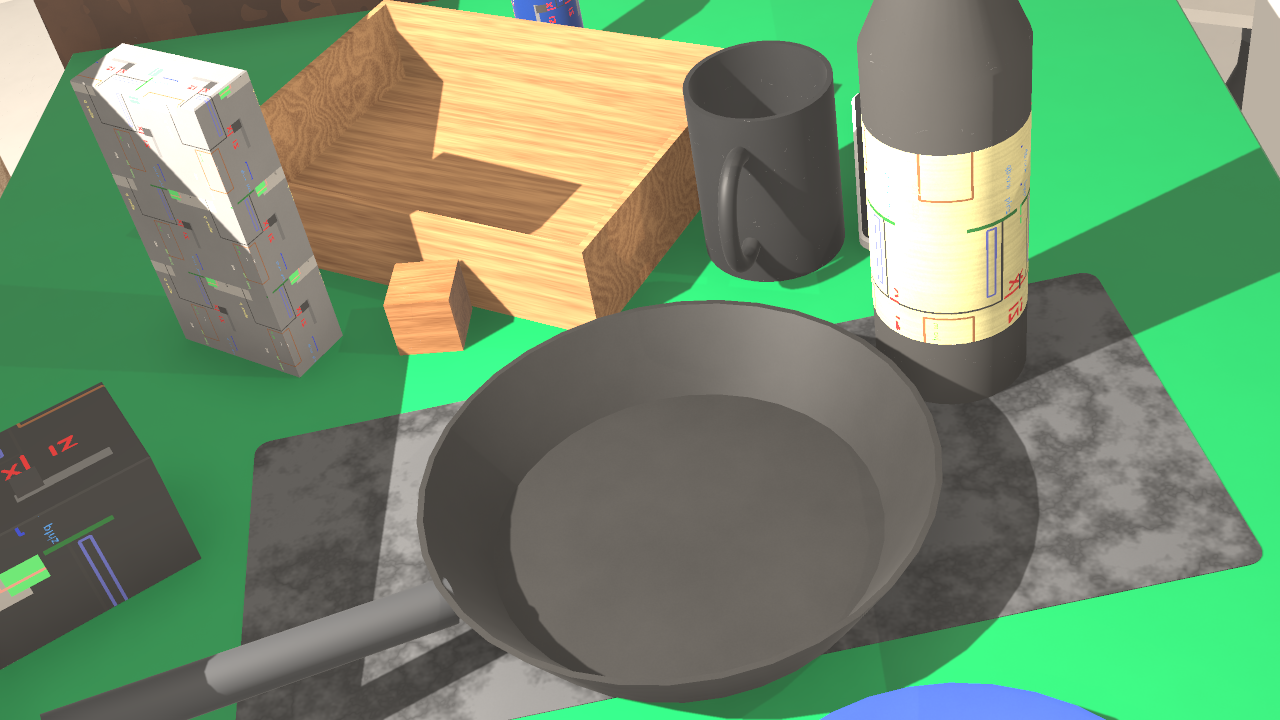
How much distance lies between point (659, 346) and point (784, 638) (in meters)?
0.18

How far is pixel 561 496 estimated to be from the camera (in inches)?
29.95

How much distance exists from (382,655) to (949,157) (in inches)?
13.34

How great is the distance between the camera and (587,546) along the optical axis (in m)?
0.73

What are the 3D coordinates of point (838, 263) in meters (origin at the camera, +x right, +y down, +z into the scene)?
(0.112, -0.054, 0.871)

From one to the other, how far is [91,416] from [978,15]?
0.46m

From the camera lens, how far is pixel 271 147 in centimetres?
80.1

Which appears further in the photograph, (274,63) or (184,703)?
(274,63)

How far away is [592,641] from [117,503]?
0.768ft

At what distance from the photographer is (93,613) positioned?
2.461 feet

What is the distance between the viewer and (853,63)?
3.366 ft

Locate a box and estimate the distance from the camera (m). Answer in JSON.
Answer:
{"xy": [210, 204], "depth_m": 0.798}

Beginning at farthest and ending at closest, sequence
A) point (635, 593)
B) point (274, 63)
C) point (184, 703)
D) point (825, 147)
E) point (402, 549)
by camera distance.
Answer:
1. point (274, 63)
2. point (825, 147)
3. point (402, 549)
4. point (635, 593)
5. point (184, 703)

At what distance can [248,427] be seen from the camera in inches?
33.13

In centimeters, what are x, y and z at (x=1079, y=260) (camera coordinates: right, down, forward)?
(23.9, -5.4, 84.2)

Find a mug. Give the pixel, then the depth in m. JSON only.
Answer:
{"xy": [766, 159], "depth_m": 0.813}

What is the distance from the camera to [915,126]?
670 millimetres

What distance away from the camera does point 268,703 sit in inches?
27.43

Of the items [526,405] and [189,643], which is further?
[526,405]
